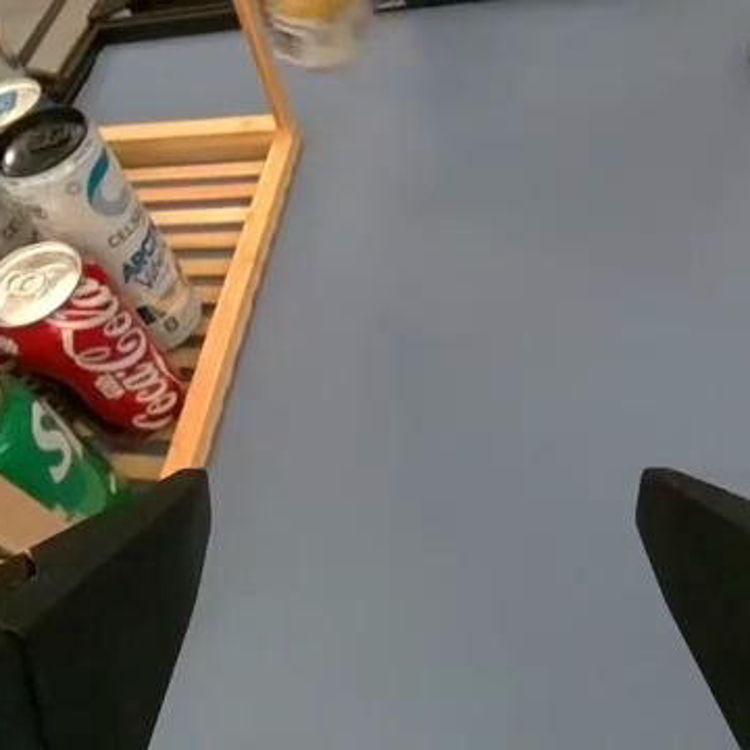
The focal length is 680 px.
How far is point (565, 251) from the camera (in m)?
0.439
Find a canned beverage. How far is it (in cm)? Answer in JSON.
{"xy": [53, 159], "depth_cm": 32.1}
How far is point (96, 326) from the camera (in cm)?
32.1
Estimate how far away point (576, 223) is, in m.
0.452
